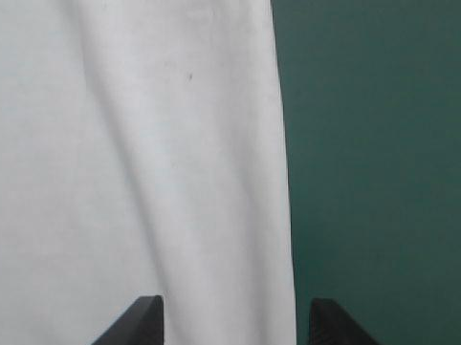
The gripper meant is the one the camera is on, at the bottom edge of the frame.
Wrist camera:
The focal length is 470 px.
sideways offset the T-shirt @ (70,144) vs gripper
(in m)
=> Left 0.098 m.
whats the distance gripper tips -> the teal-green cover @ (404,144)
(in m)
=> 0.196 m.
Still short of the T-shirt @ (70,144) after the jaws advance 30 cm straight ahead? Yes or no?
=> No.
